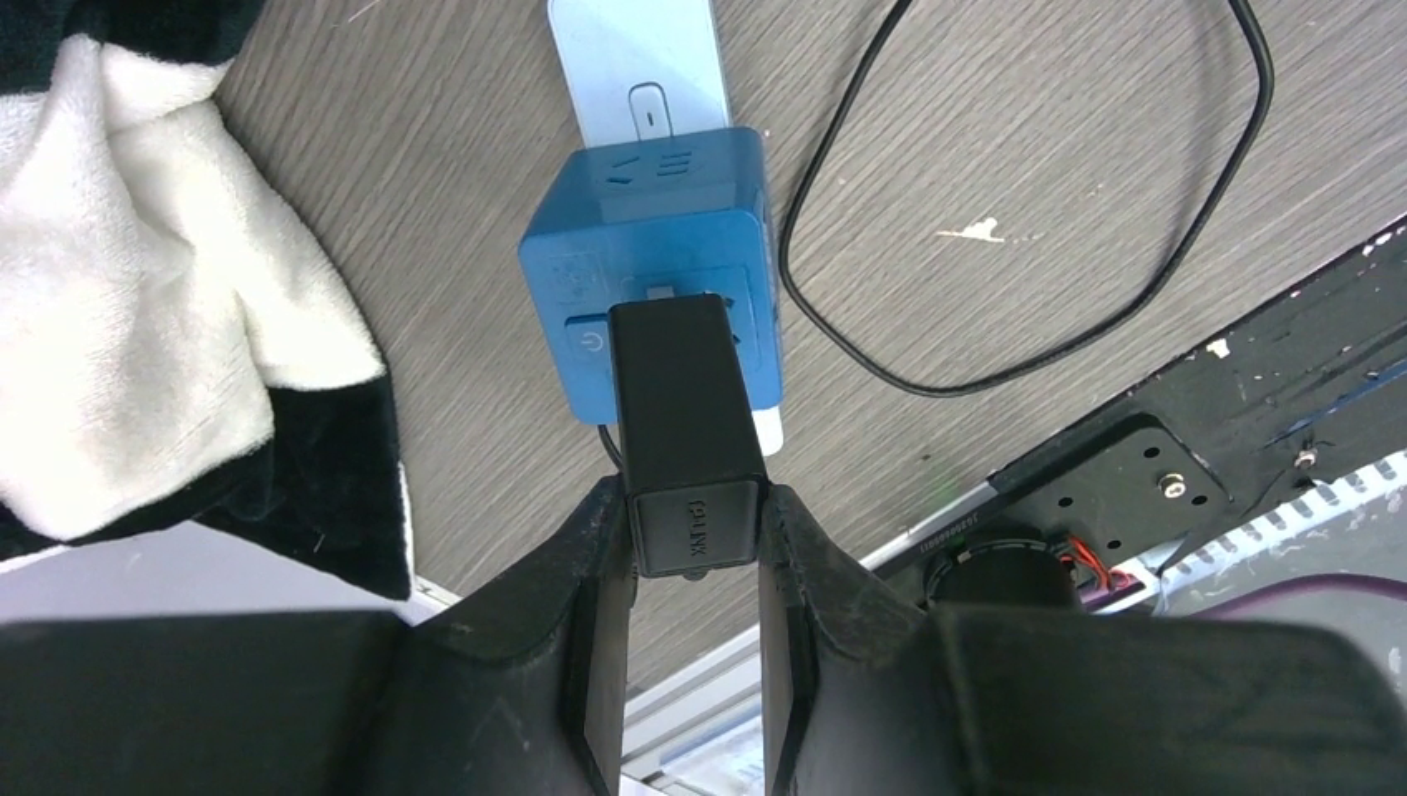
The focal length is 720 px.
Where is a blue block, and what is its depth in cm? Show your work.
Pixel: (652, 228)
Edge pixels: (529, 290), (772, 266)
Apparent size = √((772 − 529)² + (290 − 266)²) = 244 px
Actual size ≈ 5.9 cm
Distance = focal length × actual size ÷ apparent size = 720 × 5.9 ÷ 244 = 17.4 cm
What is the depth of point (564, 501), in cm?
34.5
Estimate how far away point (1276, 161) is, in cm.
23.0
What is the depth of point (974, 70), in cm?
21.9
